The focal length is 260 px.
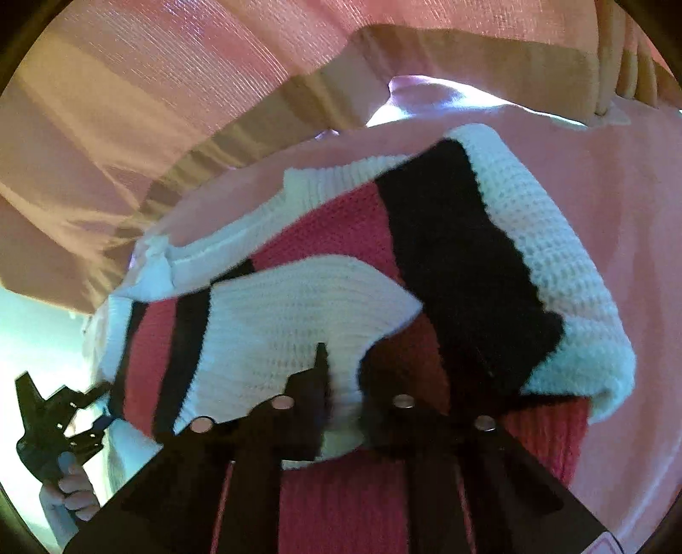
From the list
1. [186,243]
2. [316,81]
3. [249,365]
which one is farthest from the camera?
[186,243]

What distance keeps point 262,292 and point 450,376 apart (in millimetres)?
113

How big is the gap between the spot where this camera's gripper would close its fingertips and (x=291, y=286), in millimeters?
48

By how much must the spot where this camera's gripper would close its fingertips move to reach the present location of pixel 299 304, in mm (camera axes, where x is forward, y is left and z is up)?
(8, 23, 25)

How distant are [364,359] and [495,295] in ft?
0.19

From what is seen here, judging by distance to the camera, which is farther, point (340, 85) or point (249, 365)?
point (340, 85)

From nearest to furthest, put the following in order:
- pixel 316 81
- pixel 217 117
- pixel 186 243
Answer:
1. pixel 316 81
2. pixel 217 117
3. pixel 186 243

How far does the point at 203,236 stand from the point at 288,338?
7.64 inches

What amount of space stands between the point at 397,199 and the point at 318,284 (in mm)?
62

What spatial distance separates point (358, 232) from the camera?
14.0 cm

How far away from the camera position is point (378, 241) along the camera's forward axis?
0.434 feet

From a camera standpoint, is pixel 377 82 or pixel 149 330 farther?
pixel 149 330

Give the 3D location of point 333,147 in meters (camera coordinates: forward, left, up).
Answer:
(0.220, 0.007, 0.124)

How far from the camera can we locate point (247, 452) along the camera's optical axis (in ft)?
0.19

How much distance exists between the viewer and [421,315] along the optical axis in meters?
0.11

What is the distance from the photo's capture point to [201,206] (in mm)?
286

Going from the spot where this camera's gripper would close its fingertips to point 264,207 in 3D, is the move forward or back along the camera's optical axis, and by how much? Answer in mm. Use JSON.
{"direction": "forward", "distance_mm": 86}

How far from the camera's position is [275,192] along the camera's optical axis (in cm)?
22.7

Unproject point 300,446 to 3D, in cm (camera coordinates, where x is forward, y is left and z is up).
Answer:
(6.5, 1.2, -4.7)

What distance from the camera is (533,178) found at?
10.2 centimetres

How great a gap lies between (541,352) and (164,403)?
0.24m

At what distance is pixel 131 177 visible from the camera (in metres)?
0.24

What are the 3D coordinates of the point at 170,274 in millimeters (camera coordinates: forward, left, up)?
(254, 193, 10)

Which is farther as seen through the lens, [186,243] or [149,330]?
[186,243]

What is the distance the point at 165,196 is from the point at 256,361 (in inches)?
11.74

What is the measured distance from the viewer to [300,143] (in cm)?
24.5

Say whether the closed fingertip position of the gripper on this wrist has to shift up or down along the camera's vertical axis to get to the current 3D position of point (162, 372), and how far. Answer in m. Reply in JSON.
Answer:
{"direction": "down", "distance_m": 0.040}
